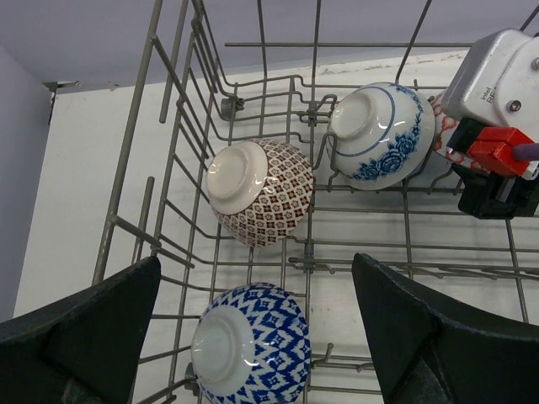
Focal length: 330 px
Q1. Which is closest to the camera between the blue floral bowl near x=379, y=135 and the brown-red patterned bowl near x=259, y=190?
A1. brown-red patterned bowl

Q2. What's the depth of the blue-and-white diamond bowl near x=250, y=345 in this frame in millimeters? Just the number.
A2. 240

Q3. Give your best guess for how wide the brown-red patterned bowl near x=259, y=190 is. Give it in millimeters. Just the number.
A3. 86

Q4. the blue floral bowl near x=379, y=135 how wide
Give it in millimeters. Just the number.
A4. 98

